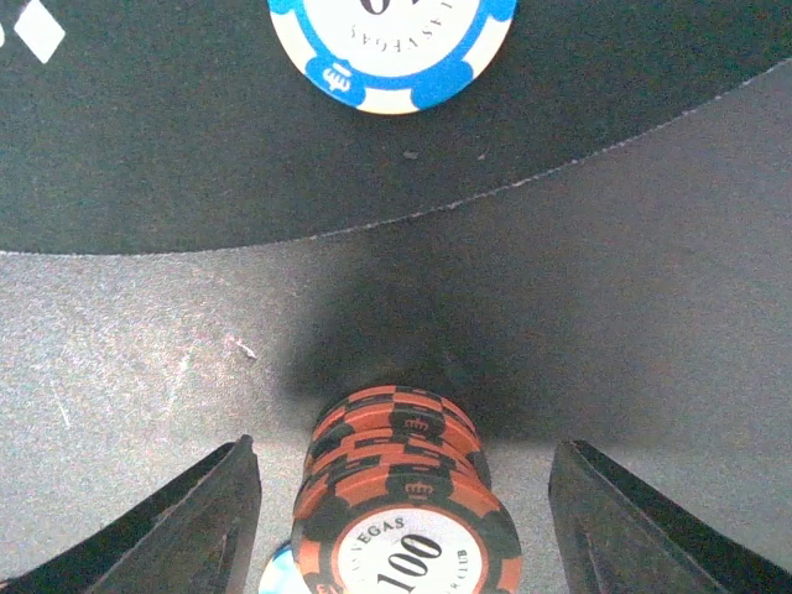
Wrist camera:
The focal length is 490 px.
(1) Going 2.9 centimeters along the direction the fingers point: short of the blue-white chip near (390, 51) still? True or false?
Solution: false
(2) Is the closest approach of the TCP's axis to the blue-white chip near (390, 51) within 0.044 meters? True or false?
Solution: false
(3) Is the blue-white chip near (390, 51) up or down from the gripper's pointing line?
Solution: up
